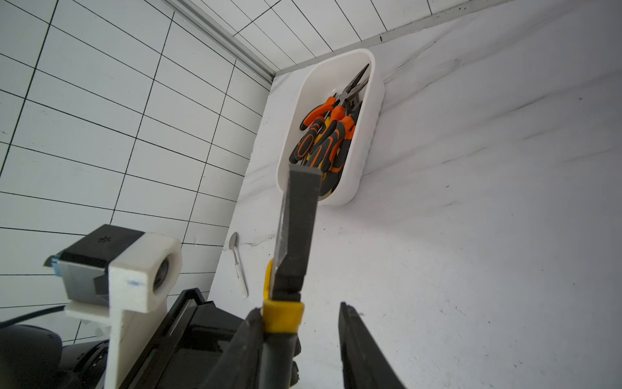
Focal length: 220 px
Prompt: Along the gripper's pointing direction, would the white storage box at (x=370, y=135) lie beyond a 500 mm advance?
[A] Yes
[B] No
Response: B

Prompt: how to center the jaws on the white storage box? left or right, up or down, how much
[A] left by 109 mm; up by 11 mm
[B] right by 109 mm; up by 11 mm
Response: B

